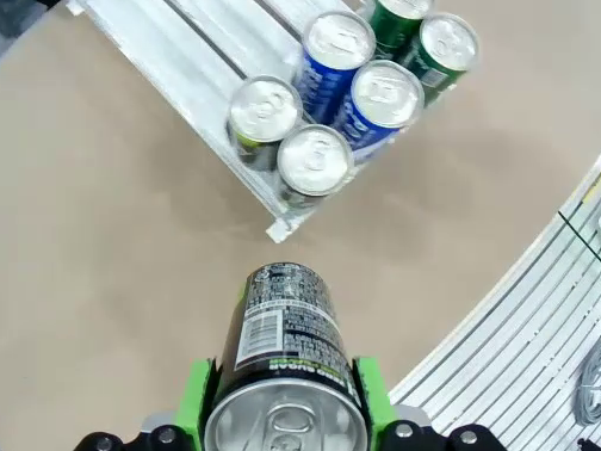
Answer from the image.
- So how far away from us is the spot at pixel (16, 165) in this picture (centimeters)? A rough figure will do.
- 40 centimetres or so.
- distance camera the dark can at (283, 339)
In centimeters, please. A rough figure will do.
- The depth is 13 centimetres.
- Please verify whether the lens is less than 20 centimetres from the spot at pixel (499, 22). Reply YES or NO.
- NO
- Is the dispenser at (160, 29) nearer the camera than the spot at pixel (584, 366), or is it the reverse?
- The dispenser at (160, 29) is nearer the lens.
- Say the depth of the spot at pixel (513, 234). In centimeters, please. A rough figure will do.
- Roughly 44 centimetres.
- Pick the nearer of the spot at pixel (570, 203) and the spot at pixel (365, 307).
- Looks like the spot at pixel (365, 307).
- From the camera's point of view, is the spot at pixel (503, 259) more than 60 centimetres away? Reply YES or NO.
- NO
- Estimate the true distance between the spot at pixel (584, 366) and the spot at pixel (16, 165). In centimeters, please. A rough figure will do.
- I get 88 centimetres.
